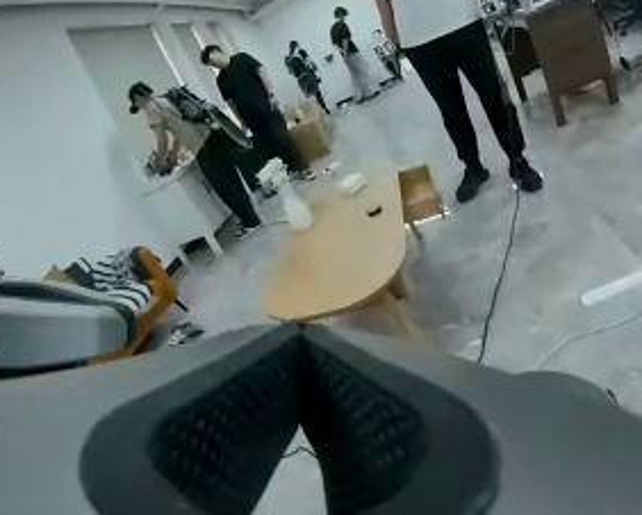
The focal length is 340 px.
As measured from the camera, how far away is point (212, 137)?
2.682 m

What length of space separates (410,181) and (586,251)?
0.772 meters

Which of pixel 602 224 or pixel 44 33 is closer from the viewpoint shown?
pixel 602 224

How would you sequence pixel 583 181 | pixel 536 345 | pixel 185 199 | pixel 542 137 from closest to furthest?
pixel 536 345 < pixel 583 181 < pixel 542 137 < pixel 185 199

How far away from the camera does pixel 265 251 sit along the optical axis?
261.0cm

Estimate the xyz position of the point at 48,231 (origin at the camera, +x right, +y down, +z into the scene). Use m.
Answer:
(-1.912, -0.079, 2.082)

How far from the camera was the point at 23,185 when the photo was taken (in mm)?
1924

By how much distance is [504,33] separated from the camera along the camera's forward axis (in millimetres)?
2049

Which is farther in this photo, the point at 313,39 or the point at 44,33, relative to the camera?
the point at 313,39

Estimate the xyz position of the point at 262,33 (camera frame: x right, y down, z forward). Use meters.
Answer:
(-0.904, -3.417, 4.514)

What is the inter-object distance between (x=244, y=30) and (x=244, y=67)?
1.978 meters

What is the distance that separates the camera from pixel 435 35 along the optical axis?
1.291 meters

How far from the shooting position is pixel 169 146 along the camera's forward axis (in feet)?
9.015

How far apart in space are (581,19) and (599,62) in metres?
0.302

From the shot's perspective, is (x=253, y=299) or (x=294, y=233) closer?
(x=294, y=233)

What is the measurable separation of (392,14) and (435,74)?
14.40 inches

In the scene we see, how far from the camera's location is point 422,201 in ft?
4.178

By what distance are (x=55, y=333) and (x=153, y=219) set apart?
10.309 ft

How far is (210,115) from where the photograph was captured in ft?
8.381

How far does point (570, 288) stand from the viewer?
1117mm

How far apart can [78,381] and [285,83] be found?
5437 millimetres

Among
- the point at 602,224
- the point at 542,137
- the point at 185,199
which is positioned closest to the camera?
the point at 602,224

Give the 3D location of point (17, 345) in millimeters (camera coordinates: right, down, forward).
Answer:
(-152, 55, 147)
